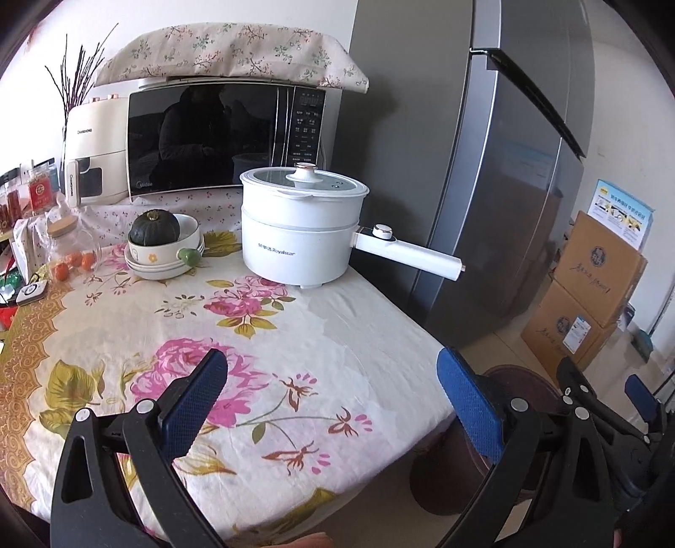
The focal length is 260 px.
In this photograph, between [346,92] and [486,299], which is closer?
[486,299]

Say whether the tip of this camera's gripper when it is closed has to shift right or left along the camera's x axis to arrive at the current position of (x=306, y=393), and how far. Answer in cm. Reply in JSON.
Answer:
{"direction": "left", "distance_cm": 3.1}

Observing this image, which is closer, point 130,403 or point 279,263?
point 130,403

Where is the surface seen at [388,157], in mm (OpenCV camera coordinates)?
(145, -314, 605)

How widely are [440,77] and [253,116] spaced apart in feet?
1.361

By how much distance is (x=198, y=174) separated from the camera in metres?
0.498

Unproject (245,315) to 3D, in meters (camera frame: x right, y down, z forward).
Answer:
(-0.136, 0.056, 0.388)

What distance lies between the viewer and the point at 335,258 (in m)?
0.460

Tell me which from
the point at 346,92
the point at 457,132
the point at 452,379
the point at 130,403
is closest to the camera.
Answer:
the point at 452,379

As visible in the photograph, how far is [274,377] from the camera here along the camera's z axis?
30.2 centimetres

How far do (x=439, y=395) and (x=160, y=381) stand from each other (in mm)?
364

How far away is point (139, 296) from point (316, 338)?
32.6cm

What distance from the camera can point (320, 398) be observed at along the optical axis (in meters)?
0.284

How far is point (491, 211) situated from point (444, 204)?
0.349ft

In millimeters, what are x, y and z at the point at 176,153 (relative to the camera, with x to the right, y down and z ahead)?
(-339, -274, 444)

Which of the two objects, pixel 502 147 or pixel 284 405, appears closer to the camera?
pixel 284 405

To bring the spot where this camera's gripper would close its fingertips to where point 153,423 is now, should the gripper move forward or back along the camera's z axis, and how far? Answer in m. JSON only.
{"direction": "back", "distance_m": 0.074}

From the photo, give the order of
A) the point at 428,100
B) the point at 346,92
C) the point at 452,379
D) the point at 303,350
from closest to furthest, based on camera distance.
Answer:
the point at 452,379 → the point at 303,350 → the point at 428,100 → the point at 346,92

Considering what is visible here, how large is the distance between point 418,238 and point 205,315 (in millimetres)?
459

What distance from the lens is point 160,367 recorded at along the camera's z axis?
0.892 ft

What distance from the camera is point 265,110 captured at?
1.535 ft

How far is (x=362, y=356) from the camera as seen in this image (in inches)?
13.91

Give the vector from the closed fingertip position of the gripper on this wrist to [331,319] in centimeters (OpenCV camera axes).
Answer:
(-0.1, 3.0, 28.3)

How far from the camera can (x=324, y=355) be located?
34.7cm

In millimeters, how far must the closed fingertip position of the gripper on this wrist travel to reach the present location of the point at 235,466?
188

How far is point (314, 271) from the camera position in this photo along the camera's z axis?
1.481 feet

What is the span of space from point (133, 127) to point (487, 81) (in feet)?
2.300
